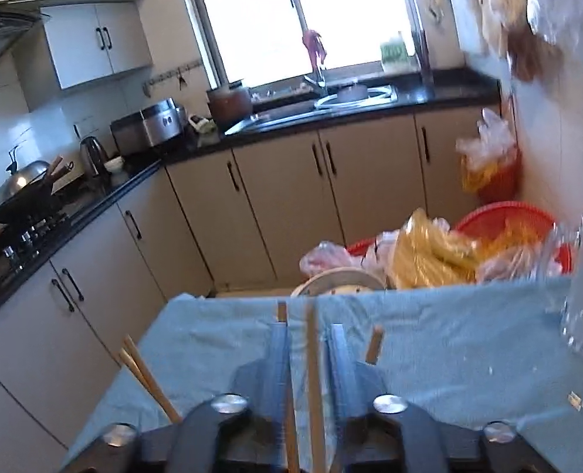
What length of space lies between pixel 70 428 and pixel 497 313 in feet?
3.964

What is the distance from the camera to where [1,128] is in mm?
1176

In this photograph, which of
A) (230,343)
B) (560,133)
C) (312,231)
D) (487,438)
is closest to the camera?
(487,438)

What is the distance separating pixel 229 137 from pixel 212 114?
0.408 metres

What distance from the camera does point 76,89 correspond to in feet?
4.663

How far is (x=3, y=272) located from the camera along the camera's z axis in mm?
860

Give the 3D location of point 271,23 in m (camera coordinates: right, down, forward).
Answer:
(-0.114, -1.152, 1.707)

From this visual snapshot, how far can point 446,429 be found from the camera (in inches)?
2.69

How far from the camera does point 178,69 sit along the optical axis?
1.832m

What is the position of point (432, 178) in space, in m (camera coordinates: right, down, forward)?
(0.538, -0.223, 1.292)

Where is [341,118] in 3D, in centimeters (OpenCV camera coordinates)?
(18.2, -43.5, 126.5)

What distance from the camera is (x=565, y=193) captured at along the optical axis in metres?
0.673

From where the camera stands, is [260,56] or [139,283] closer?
[139,283]

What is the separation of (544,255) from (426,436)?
34.0cm

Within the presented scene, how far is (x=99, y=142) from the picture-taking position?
5.427 ft

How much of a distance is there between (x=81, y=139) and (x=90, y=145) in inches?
6.13

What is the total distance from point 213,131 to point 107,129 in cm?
71.2

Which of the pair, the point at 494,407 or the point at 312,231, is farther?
the point at 312,231

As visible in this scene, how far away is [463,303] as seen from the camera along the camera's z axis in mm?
422

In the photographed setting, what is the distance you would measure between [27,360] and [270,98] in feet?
5.398

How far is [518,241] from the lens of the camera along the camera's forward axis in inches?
27.84

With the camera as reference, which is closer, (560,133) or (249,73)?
(560,133)

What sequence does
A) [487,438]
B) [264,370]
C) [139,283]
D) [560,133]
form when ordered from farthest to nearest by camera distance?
1. [139,283]
2. [560,133]
3. [264,370]
4. [487,438]
